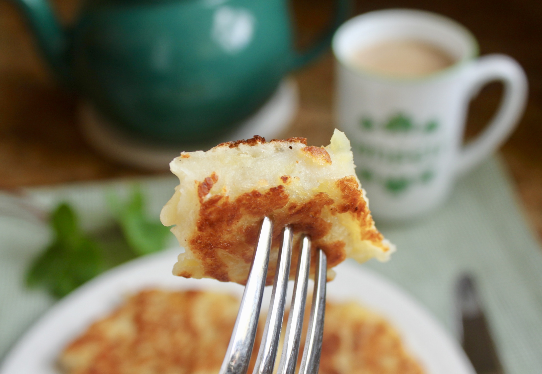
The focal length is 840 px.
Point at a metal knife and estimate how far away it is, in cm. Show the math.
Pixel: (474, 329)
Opposite edges: (460, 276), (488, 373)
Size in pixels = √((488 − 460)² + (373 − 276)²) = 101 px
Physical size ≈ 4.9 cm
Depth = focal length × physical size / size in pixels = 840 × 4.9 / 101 = 40.8 cm
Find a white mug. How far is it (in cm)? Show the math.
Pixel: (417, 111)
Opposite edges: (406, 217), (428, 12)
Size in pixels = √((428 − 406)² + (217 − 12)²) = 206 px
Physical size ≈ 11.3 cm
Depth = focal length × physical size / size in pixels = 840 × 11.3 / 206 = 46.1 cm
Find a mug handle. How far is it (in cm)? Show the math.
Pixel: (504, 110)
Opposite edges: (465, 172), (508, 56)
Size in pixels = √((508 − 465)² + (172 − 56)²) = 124 px
Physical size ≈ 7.0 cm
Depth = focal length × physical size / size in pixels = 840 × 7.0 / 124 = 47.4 cm
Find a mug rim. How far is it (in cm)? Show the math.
Pixel: (399, 78)
Opposite edges: (331, 45), (478, 47)
Size in pixels = √((478 − 331)² + (47 − 45)²) = 147 px
Physical size ≈ 8.0 cm
Depth = focal length × physical size / size in pixels = 840 × 8.0 / 147 = 45.7 cm
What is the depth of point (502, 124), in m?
0.479
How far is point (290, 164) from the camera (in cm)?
27.9
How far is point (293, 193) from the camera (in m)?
0.280
